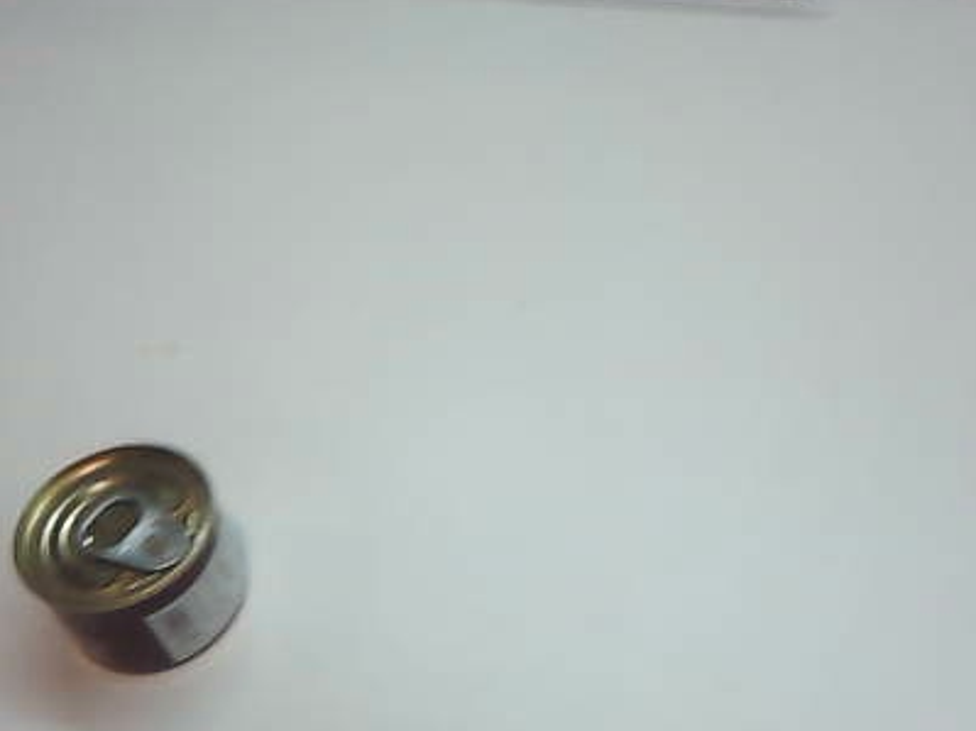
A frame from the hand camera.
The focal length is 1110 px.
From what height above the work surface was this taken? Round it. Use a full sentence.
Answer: The camera is 27 centimeters above the work surface.
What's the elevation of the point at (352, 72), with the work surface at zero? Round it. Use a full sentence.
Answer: Measured up from the work surface, the point at (352, 72) is at 0 centimeters.
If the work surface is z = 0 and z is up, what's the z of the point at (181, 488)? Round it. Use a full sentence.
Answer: The point at (181, 488) is 4 centimeters above the work surface.
